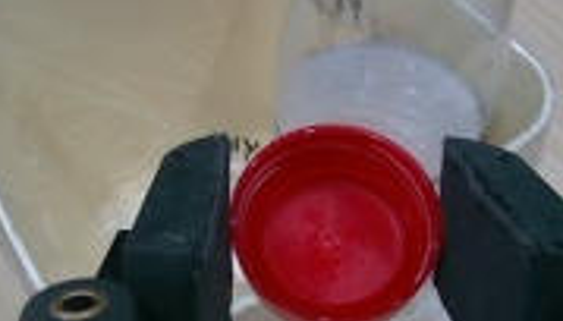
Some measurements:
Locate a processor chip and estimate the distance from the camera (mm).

No processor chip in view, so I can't say.

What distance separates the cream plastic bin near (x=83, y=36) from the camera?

Estimated at 269mm.

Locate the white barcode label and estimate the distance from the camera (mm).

The camera can't see the white barcode label from here.

